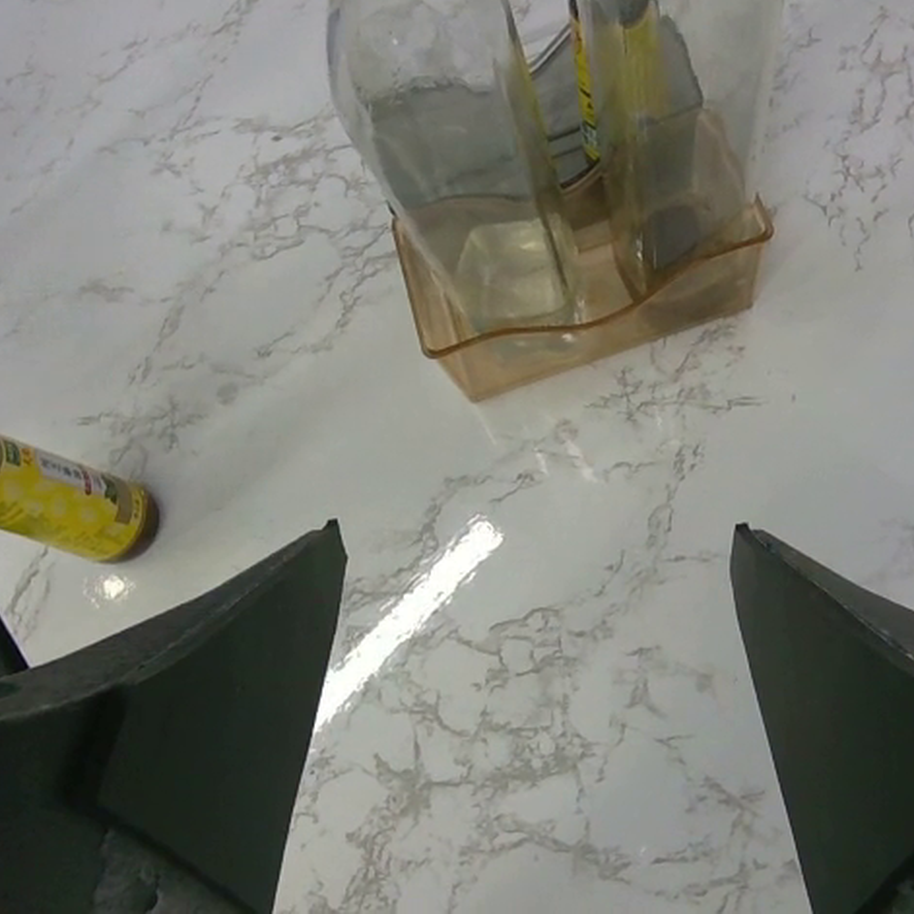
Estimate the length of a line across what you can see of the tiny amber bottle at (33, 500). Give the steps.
Physical span ≈ 3.7 cm
Endpoints: (22, 534), (48, 455)
Apparent span = √((48 − 22)² + (534 − 455)²) = 83 px
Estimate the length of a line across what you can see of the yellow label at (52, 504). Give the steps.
Physical span ≈ 3.8 cm
Endpoints: (41, 540), (67, 460)
Apparent span = √((67 − 41)² + (540 − 460)²) = 84 px
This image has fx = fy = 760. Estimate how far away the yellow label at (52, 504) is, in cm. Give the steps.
Depth = focal length × physical span / apparent span = 760 × 3.8 / 84 = 34.4 cm
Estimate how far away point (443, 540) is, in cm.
37.2
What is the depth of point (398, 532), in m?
0.378
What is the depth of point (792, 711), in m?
0.117
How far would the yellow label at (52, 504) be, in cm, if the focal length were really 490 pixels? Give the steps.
Depth = focal length × physical span / apparent span = 490 × 3.8 / 84 = 22.2 cm
